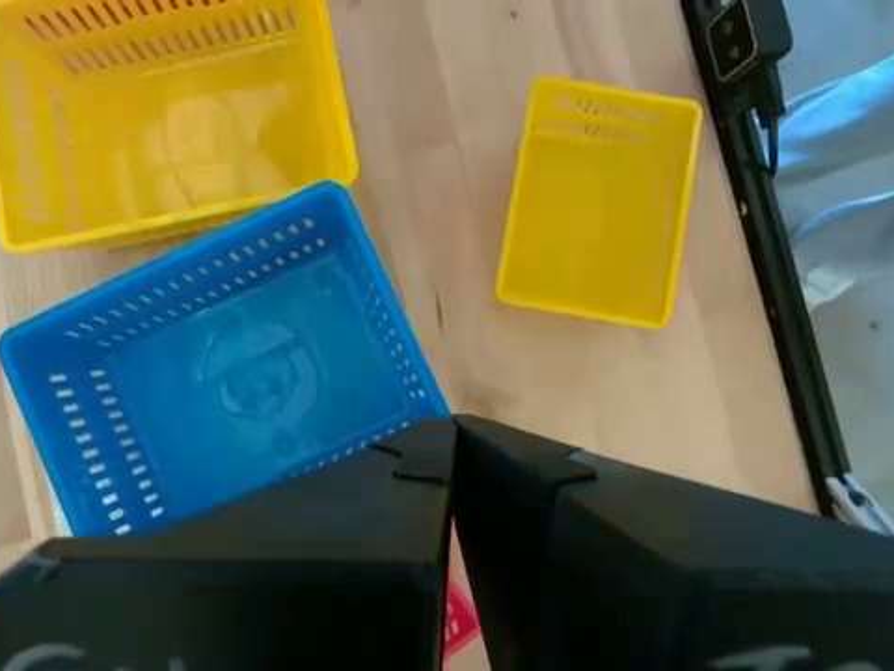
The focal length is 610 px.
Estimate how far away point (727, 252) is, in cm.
44.9
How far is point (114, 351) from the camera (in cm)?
28.6
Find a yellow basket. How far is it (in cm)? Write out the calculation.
Location: (608, 148)
Opposite edges: (514, 188), (686, 217)
Size in pixels = sqrt((686 - 514)^2 + (217 - 188)^2) = 174 px
Actual size: about 12.0 cm
Distance from the camera = focal length * actual size / size in pixels = 610 * 12.0 / 174 = 42.1 cm
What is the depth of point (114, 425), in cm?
27.6
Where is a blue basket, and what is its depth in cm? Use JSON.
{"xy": [136, 366], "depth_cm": 28.7}
